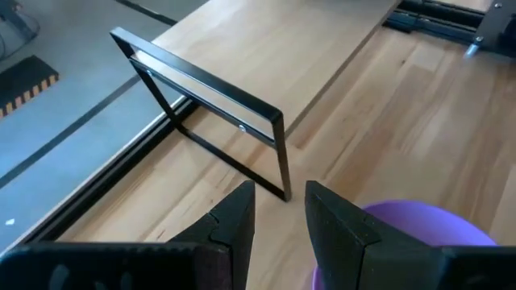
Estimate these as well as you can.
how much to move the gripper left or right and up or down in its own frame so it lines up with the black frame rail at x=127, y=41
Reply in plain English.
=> To center the black frame rail at x=127, y=41 on the tool axis, the gripper moves 13.3 cm to the left and 6.6 cm up.
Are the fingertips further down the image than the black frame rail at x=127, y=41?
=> Yes.
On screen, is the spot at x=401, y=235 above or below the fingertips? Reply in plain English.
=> The spot at x=401, y=235 appears below the fingertips in the camera image.
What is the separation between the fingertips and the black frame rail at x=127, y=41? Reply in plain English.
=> The gap between the jaw tips and the black frame rail at x=127, y=41 is about 22.0 cm.
